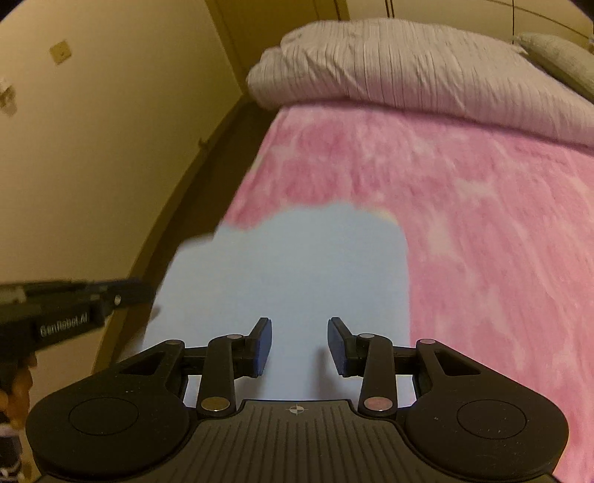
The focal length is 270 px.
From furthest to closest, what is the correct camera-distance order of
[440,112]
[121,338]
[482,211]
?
[121,338], [440,112], [482,211]

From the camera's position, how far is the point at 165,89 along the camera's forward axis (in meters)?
1.071

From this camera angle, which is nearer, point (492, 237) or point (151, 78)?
point (492, 237)

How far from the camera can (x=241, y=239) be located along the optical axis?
26.1 cm

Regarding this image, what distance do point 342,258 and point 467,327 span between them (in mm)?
160

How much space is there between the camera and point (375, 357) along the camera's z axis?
77 mm

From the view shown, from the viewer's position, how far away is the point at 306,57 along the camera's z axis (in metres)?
0.491

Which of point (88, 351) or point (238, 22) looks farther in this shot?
point (238, 22)

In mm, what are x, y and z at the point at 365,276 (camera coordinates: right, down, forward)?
(67, 22, 218)

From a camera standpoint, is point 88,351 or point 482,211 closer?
point 482,211

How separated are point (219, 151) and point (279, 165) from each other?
123.1cm

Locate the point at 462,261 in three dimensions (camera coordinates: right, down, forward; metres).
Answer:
(0.212, 0.015, 0.273)

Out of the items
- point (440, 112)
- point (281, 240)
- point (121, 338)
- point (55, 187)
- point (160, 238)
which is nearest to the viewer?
point (281, 240)

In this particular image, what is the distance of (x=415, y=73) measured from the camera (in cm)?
40.4

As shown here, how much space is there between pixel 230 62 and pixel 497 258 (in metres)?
1.928

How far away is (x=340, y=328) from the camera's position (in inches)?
4.38

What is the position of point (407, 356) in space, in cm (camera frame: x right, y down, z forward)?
(4.1, 3.6, 7.9)

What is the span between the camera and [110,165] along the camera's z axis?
88.6 cm

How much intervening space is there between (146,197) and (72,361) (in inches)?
30.57

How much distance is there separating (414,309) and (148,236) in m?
1.159

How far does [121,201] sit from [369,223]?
1052 mm

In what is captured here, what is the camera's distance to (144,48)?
2.840ft

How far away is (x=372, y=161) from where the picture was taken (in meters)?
0.410
